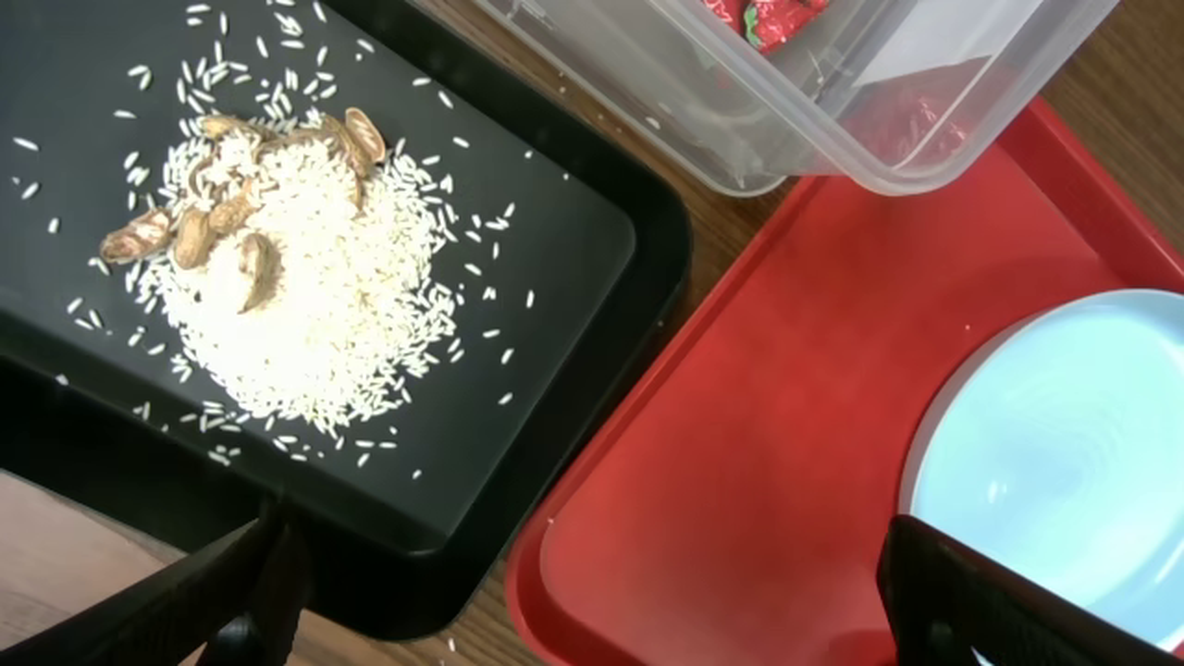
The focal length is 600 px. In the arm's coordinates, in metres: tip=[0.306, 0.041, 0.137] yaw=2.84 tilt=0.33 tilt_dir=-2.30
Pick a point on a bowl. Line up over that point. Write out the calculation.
Bowl: pixel (1046, 454)
Going straight down, the gripper lands at: (539, 362)
Error right in the image ≈ 0.236 m
Error up in the image ≈ -0.048 m
Image right, in the arm's axes = (cos(yaw), sin(yaw)) = (cos(2.84), sin(2.84)) = (-0.955, 0.297)
Image up, in the arm's axes = (-sin(yaw), cos(yaw)) = (-0.297, -0.955)
Move = error right * image right + error up * image up = 0.236 * (-0.955, 0.297) + (-0.048) * (-0.297, -0.955) = (-0.211, 0.116) m
New position = tip + move = (0.306, 0.041) + (-0.211, 0.116) = (0.095, 0.157) m
Length of the move = sqrt((-0.211)^2 + 0.116^2) = 0.241 m
Lined up already (within 0.02 m)? 0.241 >= 0.02, so no
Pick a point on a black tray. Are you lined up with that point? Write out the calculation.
Black tray: pixel (409, 537)
Going straight down, the gripper lands at: (539, 362)
Error right in the image ≈ -0.054 m
Error up in the image ≈ -0.072 m
Image right, in the arm's axes = (cos(yaw), sin(yaw)) = (cos(2.84), sin(2.84)) = (-0.955, 0.297)
Image up, in the arm's axes = (-sin(yaw), cos(yaw)) = (-0.297, -0.955)
Move = error right * image right + error up * image up = -0.054 * (-0.955, 0.297) + (-0.072) * (-0.297, -0.955) = (0.073, 0.053) m
New position = tip + move = (0.306, 0.041) + (0.073, 0.053) = (0.379, 0.094) m
Length of the move = sqrt(0.073^2 + 0.053^2) = 0.090 m
Lined up (within 0.02 m)? 0.090 >= 0.02, so no
